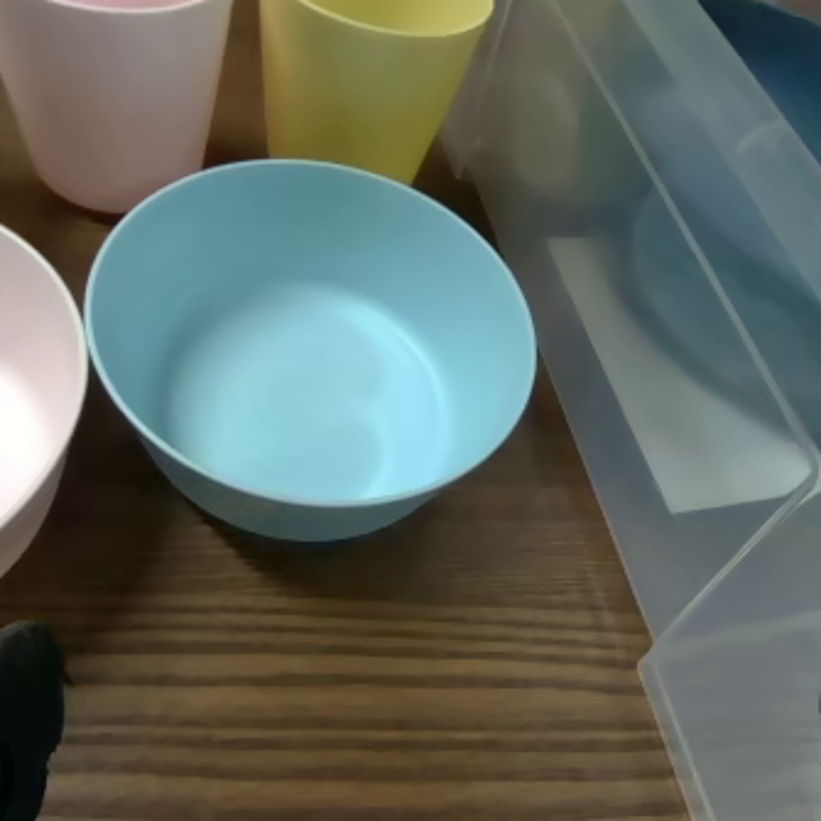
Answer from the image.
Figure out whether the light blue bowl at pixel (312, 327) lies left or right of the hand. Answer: left
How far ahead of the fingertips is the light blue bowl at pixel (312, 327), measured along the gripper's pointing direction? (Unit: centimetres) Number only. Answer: 17.6
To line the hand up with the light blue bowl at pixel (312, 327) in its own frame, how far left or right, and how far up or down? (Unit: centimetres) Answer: left: 4.5 / down: 2.8
